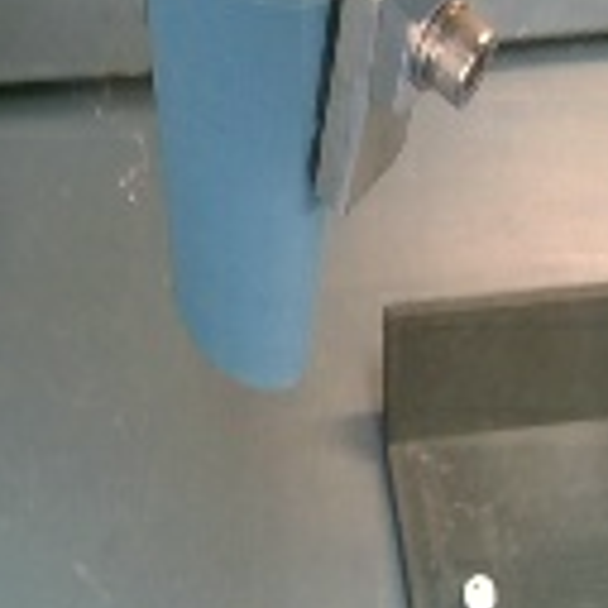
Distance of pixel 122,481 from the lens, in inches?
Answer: 11.3
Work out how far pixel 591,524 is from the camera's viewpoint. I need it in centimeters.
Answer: 29.1
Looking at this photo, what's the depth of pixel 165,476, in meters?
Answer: 0.289
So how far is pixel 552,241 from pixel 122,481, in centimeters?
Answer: 20.1
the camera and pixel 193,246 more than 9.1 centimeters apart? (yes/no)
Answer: Yes.
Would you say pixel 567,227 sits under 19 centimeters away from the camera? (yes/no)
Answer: No.
